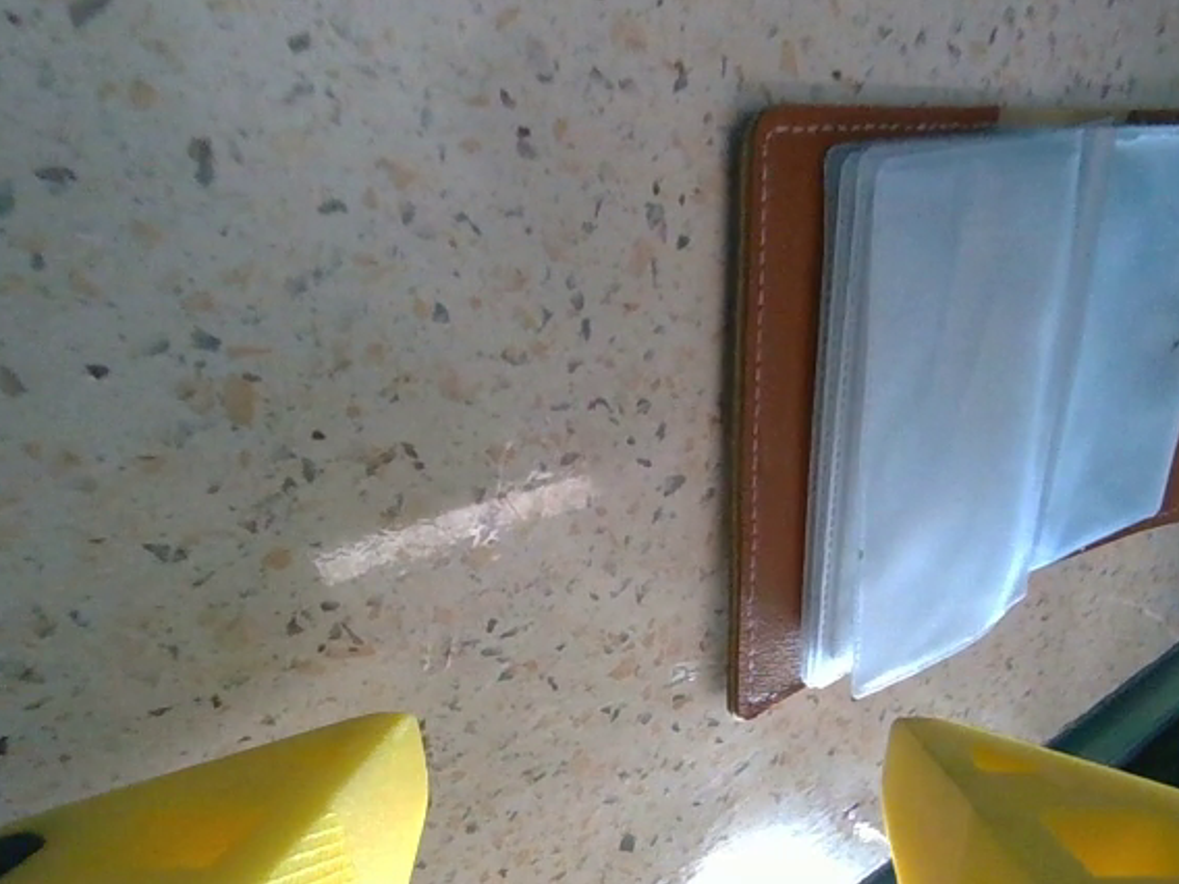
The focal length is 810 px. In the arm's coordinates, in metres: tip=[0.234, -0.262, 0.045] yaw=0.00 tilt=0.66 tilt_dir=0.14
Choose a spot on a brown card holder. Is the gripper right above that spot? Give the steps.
Brown card holder: at (787, 144)
Spot straight below the gripper: (510, 621)
Offset right in the picture ≈ 0.045 m
Offset up in the picture ≈ 0.065 m
Picture right, in the arm's axes = (cos(yaw), sin(yaw)) = (cos(0.00), sin(0.00)) = (1.000, 0.000)
Picture up, in the arm's axes = (-sin(yaw), cos(yaw)) = (0.000, 1.000)
Move = offset right × picture right + offset up × picture up = 0.045 × (1.000, 0.000) + 0.065 × (0.000, 1.000) = (0.045, 0.065) m
Target = tip + move = (0.234, -0.262) + (0.045, 0.065) = (0.279, -0.197) m
Length of the move = √(0.045² + 0.065²) = 0.079 m
Lined up (within 0.02 m)? 0.079 ≥ 0.02, so no
